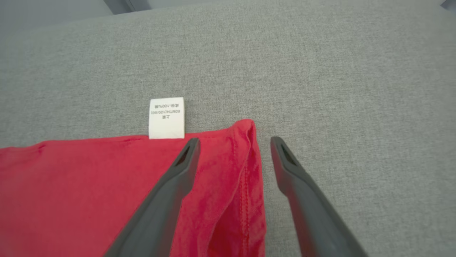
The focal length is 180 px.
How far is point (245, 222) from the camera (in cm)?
11.4
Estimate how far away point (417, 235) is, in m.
0.119
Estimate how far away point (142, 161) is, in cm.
13.1
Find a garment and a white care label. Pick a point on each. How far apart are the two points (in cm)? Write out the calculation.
Garment: at (76, 183), depth ≈ 12.7 cm
White care label: at (166, 120), depth ≈ 13.4 cm
Offset across the image ≈ 8.1 cm
Depth offset = 13.4 − 12.7 = 0.7 cm
Straight-line distance = √(offset across the image² + depth offset²) = √(8.1² + 0.7²) = 8.1 cm
